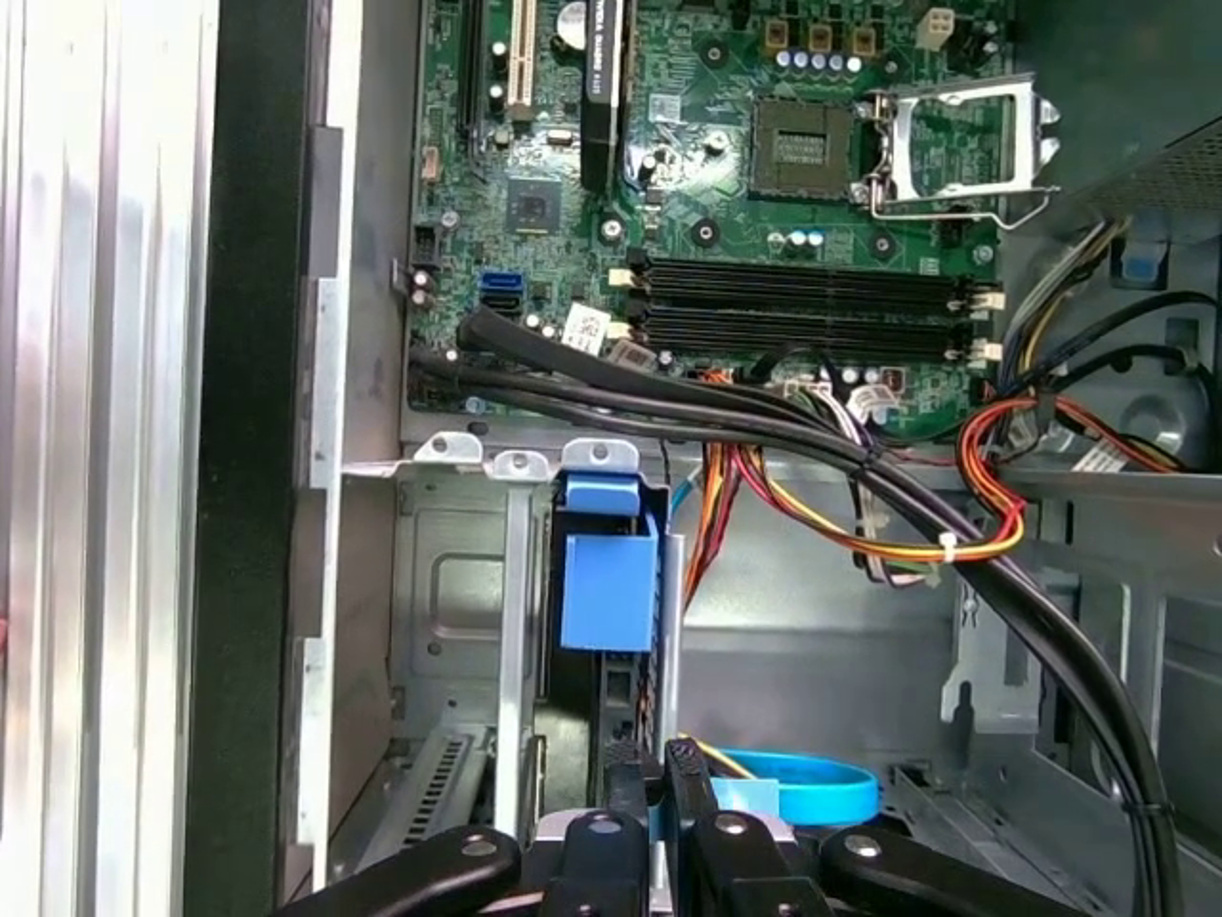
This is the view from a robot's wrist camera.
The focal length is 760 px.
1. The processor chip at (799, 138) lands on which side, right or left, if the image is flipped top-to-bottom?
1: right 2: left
1
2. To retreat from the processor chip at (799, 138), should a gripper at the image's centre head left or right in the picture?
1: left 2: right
1
